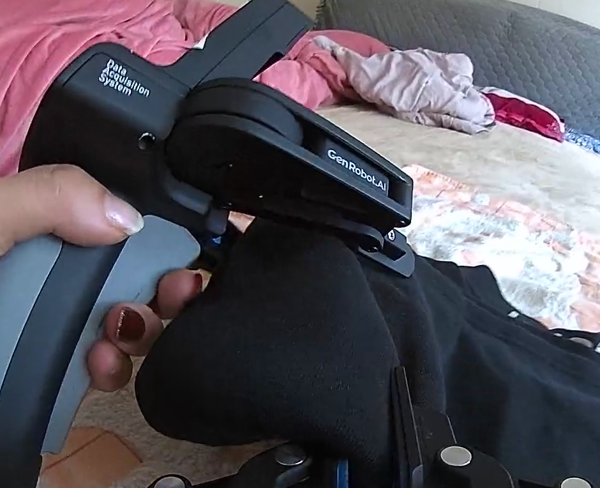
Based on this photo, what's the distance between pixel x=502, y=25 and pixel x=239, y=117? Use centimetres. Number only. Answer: 206.6
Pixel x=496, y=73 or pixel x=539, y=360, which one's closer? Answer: pixel x=539, y=360
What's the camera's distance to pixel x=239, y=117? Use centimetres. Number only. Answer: 9.5
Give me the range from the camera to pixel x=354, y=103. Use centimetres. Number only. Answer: 114.4
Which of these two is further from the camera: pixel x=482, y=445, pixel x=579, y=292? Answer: pixel x=579, y=292
